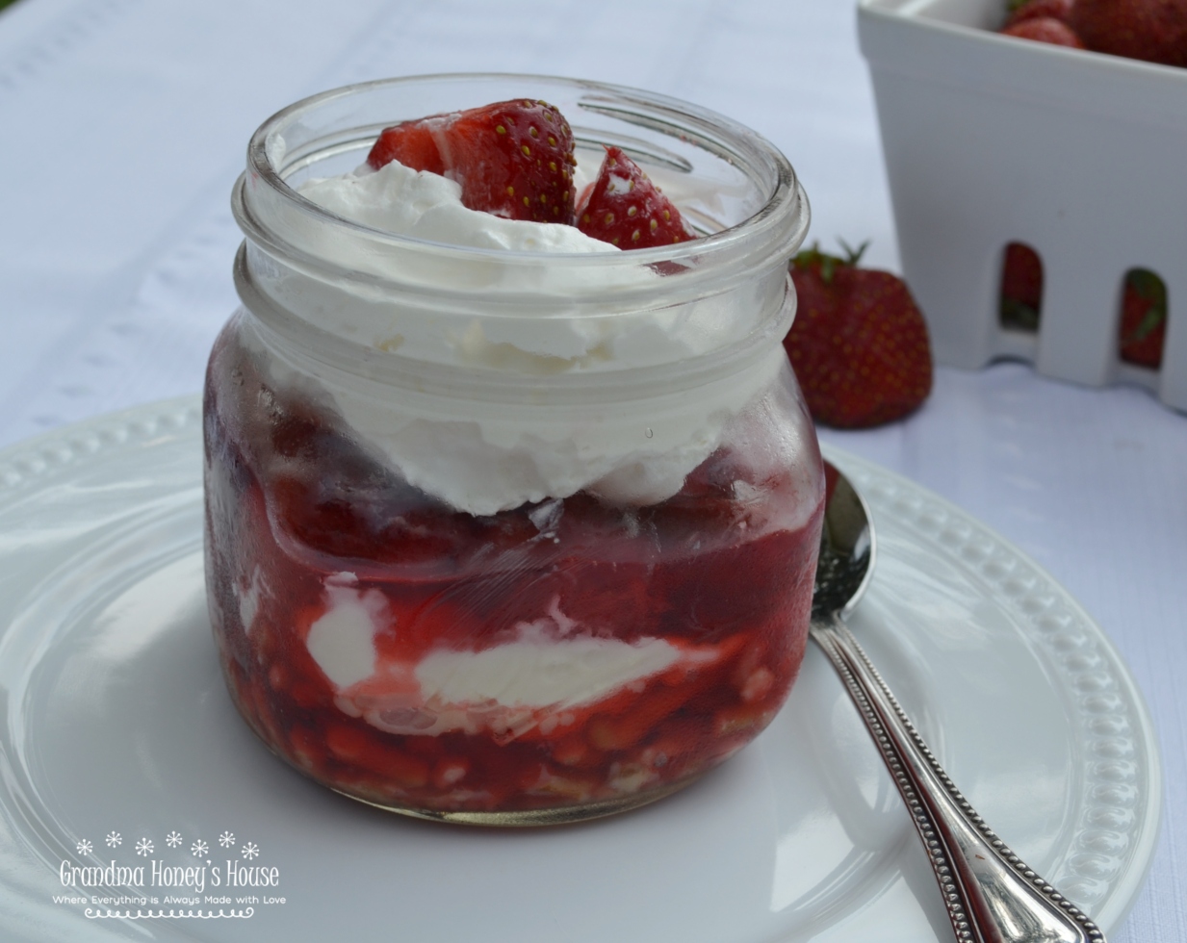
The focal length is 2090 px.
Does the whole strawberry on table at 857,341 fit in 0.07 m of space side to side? yes
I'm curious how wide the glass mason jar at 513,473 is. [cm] 8.4 cm
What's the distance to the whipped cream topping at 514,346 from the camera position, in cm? 27.4 cm
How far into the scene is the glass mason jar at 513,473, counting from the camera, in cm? 27.7 cm
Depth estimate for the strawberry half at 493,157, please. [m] 0.301 m
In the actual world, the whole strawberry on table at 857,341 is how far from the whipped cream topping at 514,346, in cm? 19.0 cm
